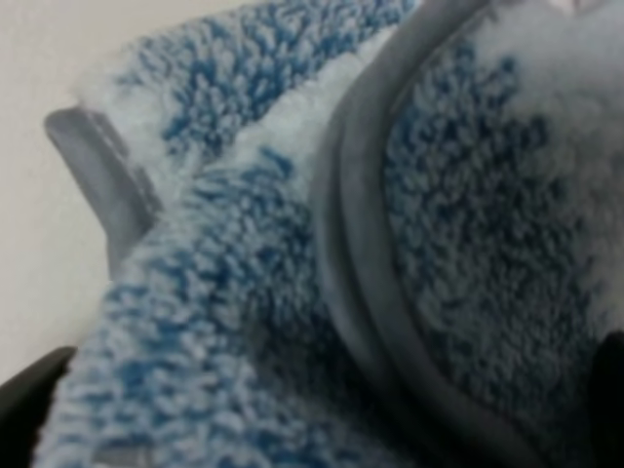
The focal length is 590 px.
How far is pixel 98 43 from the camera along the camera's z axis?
0.126 metres

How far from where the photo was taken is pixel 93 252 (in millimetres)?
126

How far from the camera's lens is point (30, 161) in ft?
0.404

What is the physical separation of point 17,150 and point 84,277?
29mm

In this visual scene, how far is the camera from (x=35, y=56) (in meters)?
0.123

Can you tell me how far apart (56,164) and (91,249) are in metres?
0.019

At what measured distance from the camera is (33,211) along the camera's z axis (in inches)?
4.86

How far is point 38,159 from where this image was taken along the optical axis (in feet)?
0.405

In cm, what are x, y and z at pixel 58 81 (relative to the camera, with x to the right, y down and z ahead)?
(-5.2, -3.1, 12.4)

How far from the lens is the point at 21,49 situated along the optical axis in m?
0.122

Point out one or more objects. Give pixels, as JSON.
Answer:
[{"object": "towel", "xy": [355, 253]}]

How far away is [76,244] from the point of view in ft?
0.412

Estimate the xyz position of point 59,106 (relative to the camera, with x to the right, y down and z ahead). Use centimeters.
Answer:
(-5.2, -2.6, 12.4)

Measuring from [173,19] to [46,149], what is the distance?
0.038m
